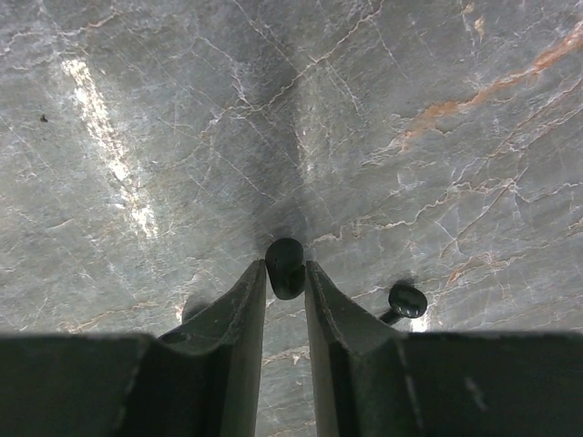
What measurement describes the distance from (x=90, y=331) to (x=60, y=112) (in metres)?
0.103

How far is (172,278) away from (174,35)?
97mm

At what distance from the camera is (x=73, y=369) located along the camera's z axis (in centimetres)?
3.2

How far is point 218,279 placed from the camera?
0.532ft

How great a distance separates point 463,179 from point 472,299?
77 millimetres

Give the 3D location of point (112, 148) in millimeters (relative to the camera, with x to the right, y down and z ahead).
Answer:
(-63, -25, 126)

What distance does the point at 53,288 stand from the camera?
0.152 metres

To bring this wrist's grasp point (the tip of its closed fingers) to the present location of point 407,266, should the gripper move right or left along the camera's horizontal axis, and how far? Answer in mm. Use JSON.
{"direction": "right", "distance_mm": 60}

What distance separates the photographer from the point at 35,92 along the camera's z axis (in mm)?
114

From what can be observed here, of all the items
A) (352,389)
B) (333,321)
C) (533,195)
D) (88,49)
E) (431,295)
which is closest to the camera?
(352,389)

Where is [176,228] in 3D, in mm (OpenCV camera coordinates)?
(-47, 4, 146)

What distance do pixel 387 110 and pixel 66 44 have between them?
0.358 feet

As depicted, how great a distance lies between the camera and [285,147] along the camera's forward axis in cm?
13.5

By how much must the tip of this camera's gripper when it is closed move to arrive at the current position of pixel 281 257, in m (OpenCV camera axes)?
(-0.001, -0.005, 0.002)

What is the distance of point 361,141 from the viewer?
138 millimetres

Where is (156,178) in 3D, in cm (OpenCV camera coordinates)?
(-5.0, -1.5, 13.4)

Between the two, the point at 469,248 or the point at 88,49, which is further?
the point at 469,248

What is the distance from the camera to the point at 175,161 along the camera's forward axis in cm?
13.2

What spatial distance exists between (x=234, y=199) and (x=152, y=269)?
0.161 feet

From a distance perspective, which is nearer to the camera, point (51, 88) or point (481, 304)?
point (51, 88)

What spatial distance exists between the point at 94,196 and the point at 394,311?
150 mm

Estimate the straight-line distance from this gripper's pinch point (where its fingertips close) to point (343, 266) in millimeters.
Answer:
34

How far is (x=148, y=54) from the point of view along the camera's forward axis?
11.3 centimetres

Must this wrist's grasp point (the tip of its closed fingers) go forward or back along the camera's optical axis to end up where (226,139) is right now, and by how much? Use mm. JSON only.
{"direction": "back", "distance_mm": 19}

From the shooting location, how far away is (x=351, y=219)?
156 mm

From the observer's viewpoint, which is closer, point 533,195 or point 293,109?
point 293,109

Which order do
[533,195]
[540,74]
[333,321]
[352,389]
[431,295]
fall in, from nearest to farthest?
1. [352,389]
2. [333,321]
3. [540,74]
4. [533,195]
5. [431,295]
